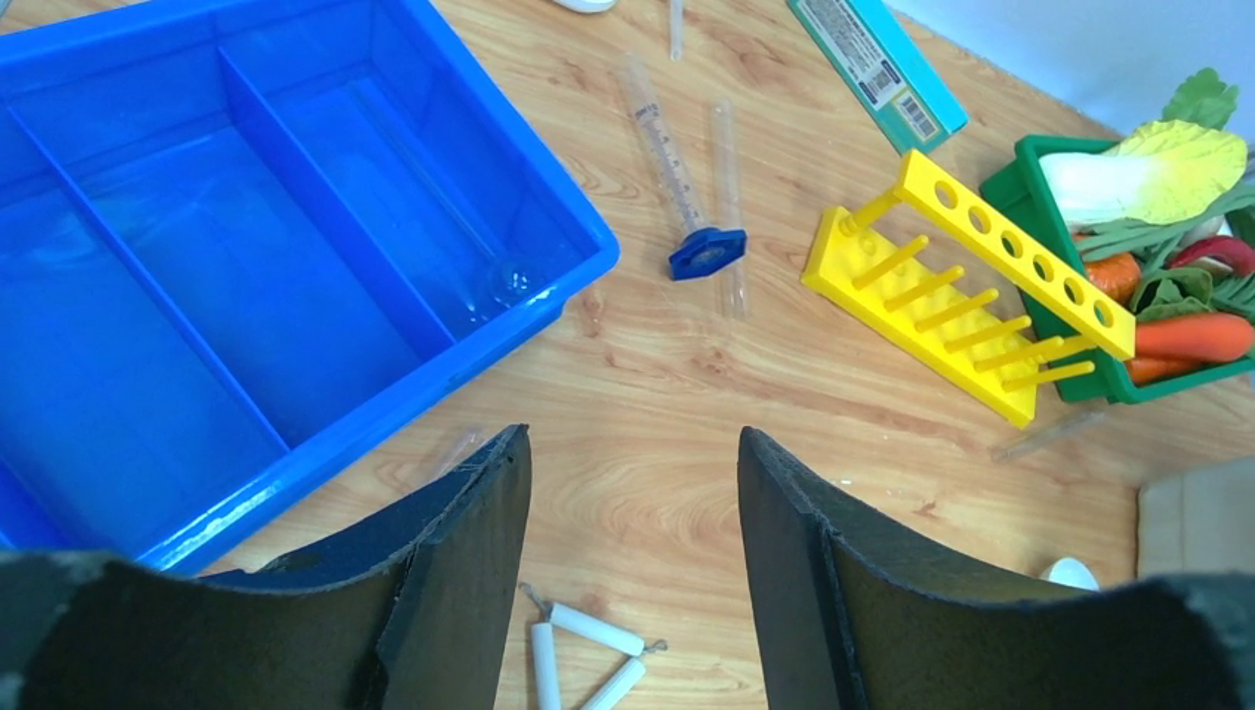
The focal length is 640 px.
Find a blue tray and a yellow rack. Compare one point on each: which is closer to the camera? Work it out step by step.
Blue tray: pixel (302, 230), depth ~ 33.9 cm
Yellow rack: pixel (865, 272), depth ~ 47.0 cm
Depths: 33.9 < 47.0
Closer to the camera: blue tray
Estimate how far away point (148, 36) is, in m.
0.26
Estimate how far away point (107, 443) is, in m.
0.28
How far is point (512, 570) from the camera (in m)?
0.13
